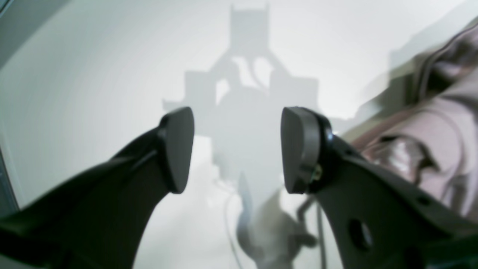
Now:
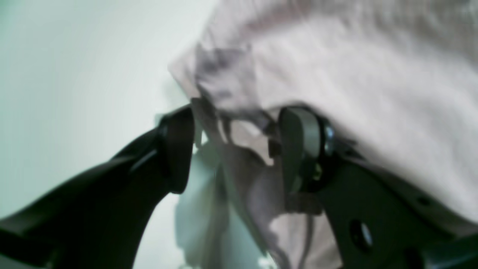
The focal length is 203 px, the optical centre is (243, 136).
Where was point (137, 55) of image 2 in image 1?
[214, 152]
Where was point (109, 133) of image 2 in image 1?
[191, 205]
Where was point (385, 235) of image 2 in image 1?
on the gripper
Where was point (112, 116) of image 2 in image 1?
[194, 194]
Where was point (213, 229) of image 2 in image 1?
out of view
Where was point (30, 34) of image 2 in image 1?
[125, 121]
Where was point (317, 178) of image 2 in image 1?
on the gripper
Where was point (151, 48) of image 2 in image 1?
[226, 149]
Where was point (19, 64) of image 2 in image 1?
[118, 141]
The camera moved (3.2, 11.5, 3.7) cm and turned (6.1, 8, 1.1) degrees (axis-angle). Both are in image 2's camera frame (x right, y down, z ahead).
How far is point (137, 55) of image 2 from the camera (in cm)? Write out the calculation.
Match in image 1: (214, 152)
Lens distortion: small
Without the rotation = (214, 152) rotated by (-6.1, -8, -1.1) degrees = (184, 176)
Disparity in y = 176 − 55 = 121 px
Pixels from centre = 176 − 136 = 40 px
Depth = (focal length × move down − pixels from centre × move ahead) / disparity = (203 × 11.5 − 40 × 3.7) / 121 = (2334.5 − 148) / 121 = 2186.5 / 121 = 18.1 cm
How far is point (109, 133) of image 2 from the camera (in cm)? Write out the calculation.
Match in image 1: (191, 205)
Lens distortion: small
Without the rotation = (191, 205) rotated by (-6.1, -8, -1.1) degrees = (158, 236)
Disparity in y = 236 − 133 = 103 px
Pixels from centre = 236 − 136 = 100 px
Depth = (focal length × move down − pixels from centre × move ahead) / disparity = (203 × 11.5 − 100 × 3.7) / 103 = (2334.5 − 370) / 103 = 1964.5 / 103 = 19.1 cm
